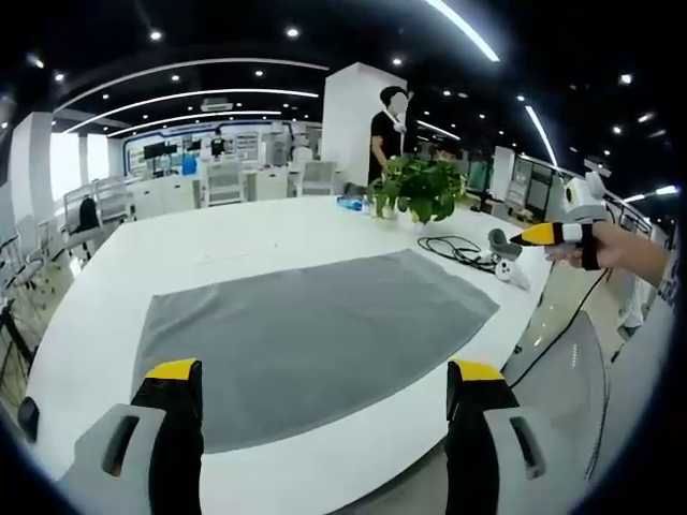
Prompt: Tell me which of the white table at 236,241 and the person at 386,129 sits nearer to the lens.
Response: the white table

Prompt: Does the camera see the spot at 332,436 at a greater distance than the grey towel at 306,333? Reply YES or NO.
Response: NO

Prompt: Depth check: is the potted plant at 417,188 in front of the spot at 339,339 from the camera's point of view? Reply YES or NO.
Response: NO

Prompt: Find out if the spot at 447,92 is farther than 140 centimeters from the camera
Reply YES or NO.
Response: YES

